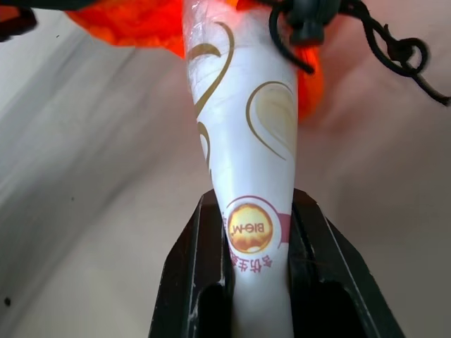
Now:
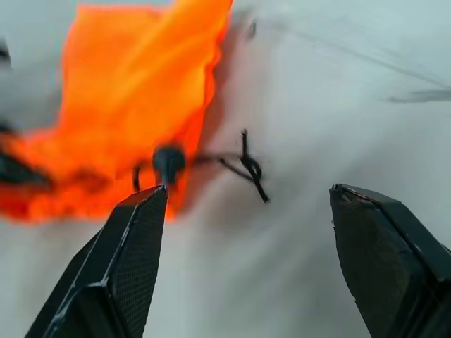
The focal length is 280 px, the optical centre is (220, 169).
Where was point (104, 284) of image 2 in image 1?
on the gripper
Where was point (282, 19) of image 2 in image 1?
out of view
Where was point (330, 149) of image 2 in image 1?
out of view
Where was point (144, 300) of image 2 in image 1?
on the gripper
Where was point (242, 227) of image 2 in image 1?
out of view
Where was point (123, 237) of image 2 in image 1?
on the gripper
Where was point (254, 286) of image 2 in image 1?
out of view
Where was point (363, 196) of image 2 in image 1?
on the gripper
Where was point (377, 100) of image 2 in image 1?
out of view
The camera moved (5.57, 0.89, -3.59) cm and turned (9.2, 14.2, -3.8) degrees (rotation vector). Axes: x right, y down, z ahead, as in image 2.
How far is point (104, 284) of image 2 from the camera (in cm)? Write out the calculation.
In image 1: it moves with the camera, so can't triangulate
Depth: about 5.6 cm
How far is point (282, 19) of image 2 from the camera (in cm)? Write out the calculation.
In image 1: out of view, so can't triangulate
Depth: about 21.4 cm
